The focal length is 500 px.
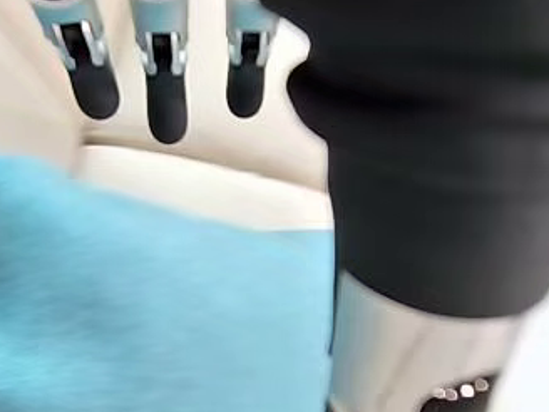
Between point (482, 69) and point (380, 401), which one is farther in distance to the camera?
point (380, 401)

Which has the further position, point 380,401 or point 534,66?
point 380,401

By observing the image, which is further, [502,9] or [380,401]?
[380,401]

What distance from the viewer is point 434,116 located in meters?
0.058

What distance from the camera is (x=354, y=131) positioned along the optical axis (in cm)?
6.3

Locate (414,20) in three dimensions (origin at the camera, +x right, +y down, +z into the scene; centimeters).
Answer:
(1.4, -1.9, 5.4)

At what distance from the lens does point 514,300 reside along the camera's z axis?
0.067m

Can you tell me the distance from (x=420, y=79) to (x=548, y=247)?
0.082 feet

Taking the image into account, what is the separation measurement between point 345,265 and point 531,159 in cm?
2.9

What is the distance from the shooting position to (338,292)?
8.0cm

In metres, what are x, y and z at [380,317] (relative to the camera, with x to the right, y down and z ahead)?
(0.015, 0.016, 0.072)

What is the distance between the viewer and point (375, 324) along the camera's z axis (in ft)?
0.241

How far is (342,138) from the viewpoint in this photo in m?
0.065

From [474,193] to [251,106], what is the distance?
129mm

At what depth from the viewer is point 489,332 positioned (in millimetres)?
69

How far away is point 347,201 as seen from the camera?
0.071 meters

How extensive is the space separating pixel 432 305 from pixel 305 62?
0.036 m

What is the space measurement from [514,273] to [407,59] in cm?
2.9

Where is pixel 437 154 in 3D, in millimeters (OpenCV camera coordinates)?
(18, -6, 58)

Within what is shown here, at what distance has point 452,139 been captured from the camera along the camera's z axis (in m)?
0.057
